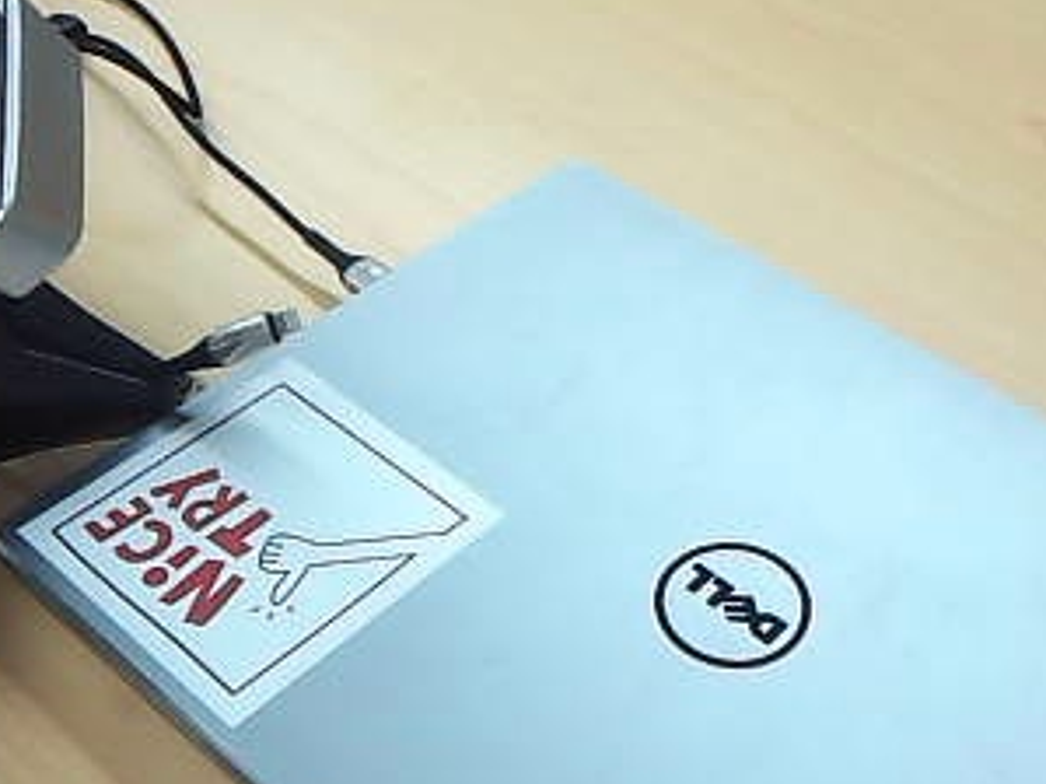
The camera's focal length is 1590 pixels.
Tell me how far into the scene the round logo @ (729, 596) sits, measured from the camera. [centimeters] It's about 40.9 cm away.
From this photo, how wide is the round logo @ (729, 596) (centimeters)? It's about 4.0 cm across.
